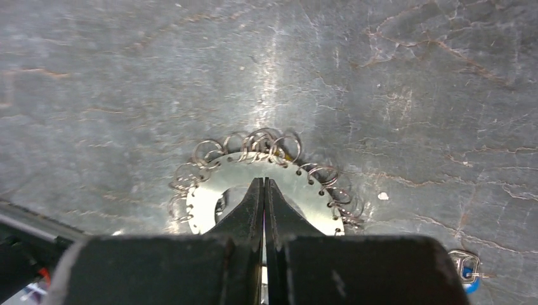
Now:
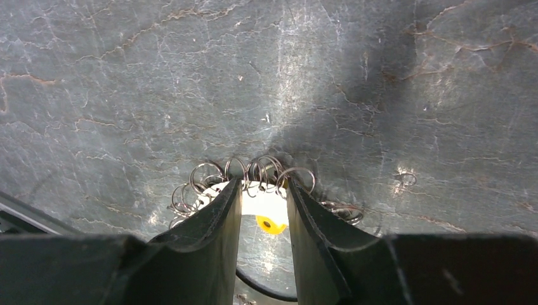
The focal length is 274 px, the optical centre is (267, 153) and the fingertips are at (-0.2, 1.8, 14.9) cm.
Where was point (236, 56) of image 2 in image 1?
[239, 50]
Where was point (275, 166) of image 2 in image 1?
[268, 138]
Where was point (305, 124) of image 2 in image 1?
[292, 104]
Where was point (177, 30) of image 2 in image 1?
[191, 30]
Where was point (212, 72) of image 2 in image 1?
[218, 63]
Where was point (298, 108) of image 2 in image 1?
[287, 90]
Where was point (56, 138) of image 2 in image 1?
[59, 129]
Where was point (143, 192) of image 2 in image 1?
[143, 176]
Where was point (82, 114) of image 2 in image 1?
[91, 104]
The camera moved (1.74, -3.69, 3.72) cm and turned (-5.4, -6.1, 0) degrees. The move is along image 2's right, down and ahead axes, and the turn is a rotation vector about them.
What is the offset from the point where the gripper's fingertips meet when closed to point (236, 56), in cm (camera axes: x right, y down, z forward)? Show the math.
In image 1: (239, 50)
Lens distortion: small
Corrected for the turn = (239, 50) rotated by (5.4, 6.1, 0) degrees = (268, 20)
Parallax in y = 20 - 56 = -36 px
Pixels from centre = 20 - 153 = -133 px
Depth = (focal length · move down - pixels from centre · move ahead) / parallax = (274 · (-3.69) - (-133) · 3.72) / (-36) = (-1011.06 - (-494.76)) / (-36) = -516.3 / (-36) = 14.3 cm
Right of the camera = (x - centre x) · depth / focal length = (236 - 267) · 14.3 / 274 = -1.6 cm
Down from the camera = (y - centre y) · depth / focal length = (56 - 153) · 14.3 / 274 = -5.1 cm
From the fingertips = (right, down, depth) - fingertips = (-1.6, -5.1, 14.3) - (-0.2, 1.8, 14.9) = (-1.4, -6.9, -0.6) cm
Between the fingers? no
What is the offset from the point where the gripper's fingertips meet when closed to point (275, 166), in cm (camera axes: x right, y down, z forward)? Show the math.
In image 1: (268, 138)
Lens distortion: small
Corrected for the turn = (268, 138) rotated by (5.4, 6.1, 0) degrees = (297, 112)
Parallax in y = 112 - 166 = -54 px
Pixels from centre = 112 - 153 = -41 px
Depth = (focal length · move down - pixels from centre · move ahead) / parallax = (274 · (-3.69) - (-41) · 3.72) / (-54) = (-1011.06 - (-152.52)) / (-54) = -858.54 / (-54) = 15.9 cm
Right of the camera = (x - centre x) · depth / focal length = (275 - 267) · 15.9 / 274 = 0.5 cm
Down from the camera = (y - centre y) · depth / focal length = (166 - 153) · 15.9 / 274 = 0.8 cm
From the fingertips = (right, down, depth) - fingertips = (0.5, 0.8, 15.9) - (-0.2, 1.8, 14.9) = (0.7, -1.0, 1.0) cm
Between the fingers? maybe
